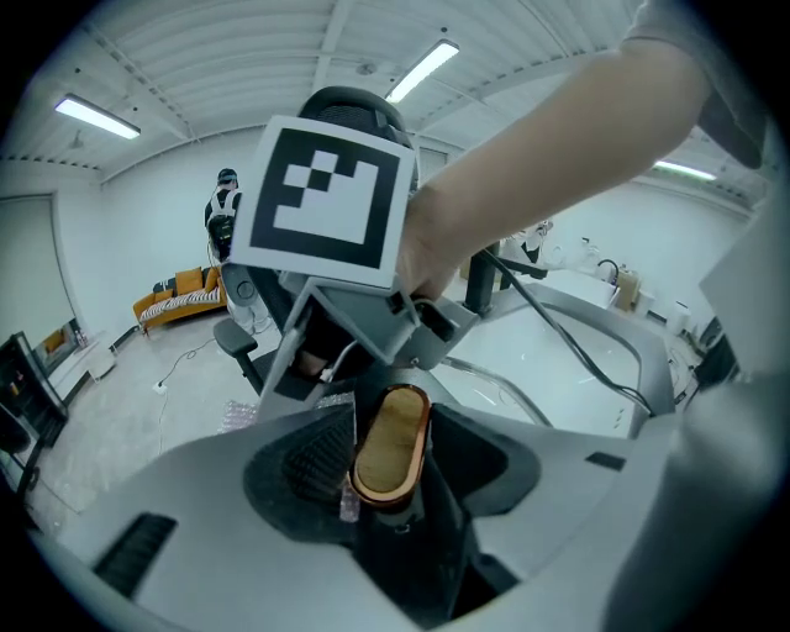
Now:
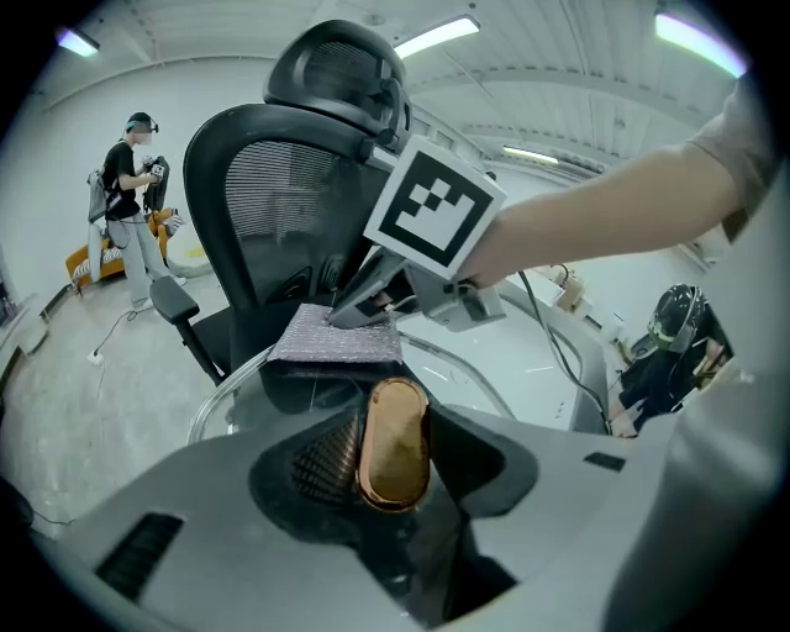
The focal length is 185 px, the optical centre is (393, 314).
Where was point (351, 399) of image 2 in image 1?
hidden
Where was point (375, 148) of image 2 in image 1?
hidden
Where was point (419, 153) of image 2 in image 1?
moved
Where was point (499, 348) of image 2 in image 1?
[546, 361]
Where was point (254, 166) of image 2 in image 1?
hidden
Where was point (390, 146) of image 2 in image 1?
hidden
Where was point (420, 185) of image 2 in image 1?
moved
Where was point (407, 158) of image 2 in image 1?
moved
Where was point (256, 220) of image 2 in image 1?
hidden
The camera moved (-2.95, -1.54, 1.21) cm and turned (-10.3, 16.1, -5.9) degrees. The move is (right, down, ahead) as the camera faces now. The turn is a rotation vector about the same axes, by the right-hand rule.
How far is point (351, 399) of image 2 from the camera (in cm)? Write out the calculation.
In image 1: hidden, so can't triangulate
Estimated depth ~ 16.8 cm
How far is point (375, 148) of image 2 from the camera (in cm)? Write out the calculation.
In image 1: hidden, so can't triangulate
Estimated depth ~ 22.2 cm
